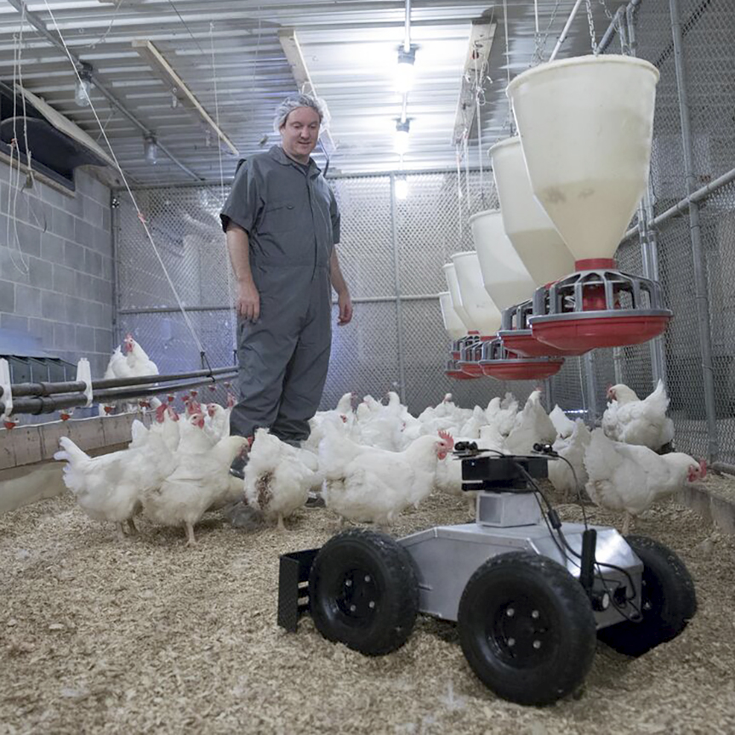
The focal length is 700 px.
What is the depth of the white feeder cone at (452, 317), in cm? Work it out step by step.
Edges: (439, 293), (460, 339)
True size ≈ 34.1 cm
Size in pixels = sqrt((460 - 439)^2 + (339 - 293)^2) = 51 px
Distance = focal length * true size / size in pixels = 700 * 34.1 / 51 = 468.0 cm
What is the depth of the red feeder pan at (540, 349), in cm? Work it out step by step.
Edges: (500, 331), (577, 355)
True size ≈ 25.7 cm
Size in pixels = sqrt((577 - 500)^2 + (355 - 331)^2) = 81 px
Distance = focal length * true size / size in pixels = 700 * 25.7 / 81 = 222.1 cm
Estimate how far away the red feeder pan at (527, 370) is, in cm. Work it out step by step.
Edges: (481, 369), (560, 369)
True size ≈ 30.7 cm
Size in pixels = 560 - 481 = 79 px
Distance = focal length * true size / size in pixels = 700 * 30.7 / 79 = 272.0 cm
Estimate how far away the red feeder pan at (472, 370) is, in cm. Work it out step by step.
Edges: (460, 368), (482, 368)
True size ≈ 11.0 cm
Size in pixels = 482 - 460 = 22 px
Distance = focal length * true size / size in pixels = 700 * 11.0 / 22 = 350.0 cm
